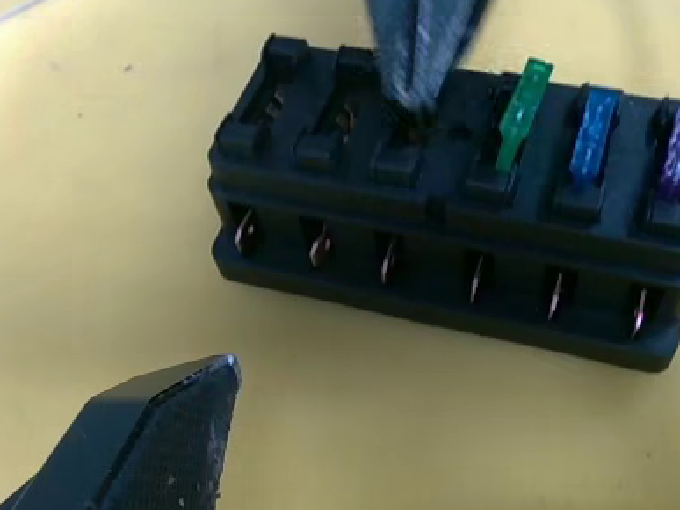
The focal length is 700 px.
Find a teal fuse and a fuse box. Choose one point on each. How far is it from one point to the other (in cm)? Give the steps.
Teal fuse: pixel (524, 116), depth ≈ 12.8 cm
Fuse box: pixel (466, 227), depth ≈ 12.9 cm
Offset across the image ≈ 2.3 cm
Depth offset = 12.9 - 12.8 = 0.1 cm
Distance = √(offset across the image² + depth offset²) = √(2.3² + 0.1²) = 2.3 cm
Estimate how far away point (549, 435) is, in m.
0.133
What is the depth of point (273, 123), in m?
0.138
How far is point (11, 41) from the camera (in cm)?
20.0
